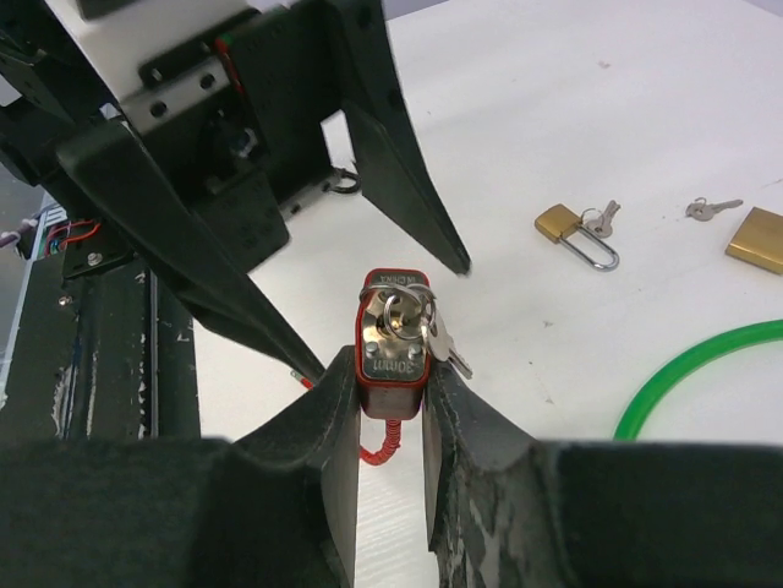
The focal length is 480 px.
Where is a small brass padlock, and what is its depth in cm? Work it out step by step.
Location: (558, 223)
Edge pixels: (545, 213), (615, 266)
Apparent span = √((615 - 545)² + (266 - 213)²) = 88 px
Actual span ≈ 7.1 cm
Depth = focal length · actual span / apparent span = 480 · 7.1 / 88 = 38.7 cm
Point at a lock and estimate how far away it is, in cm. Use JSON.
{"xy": [393, 358], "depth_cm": 12.0}
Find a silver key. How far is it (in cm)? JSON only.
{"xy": [700, 211], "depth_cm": 38.9}
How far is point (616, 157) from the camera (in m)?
0.445
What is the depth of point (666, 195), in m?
0.407
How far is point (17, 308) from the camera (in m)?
0.458
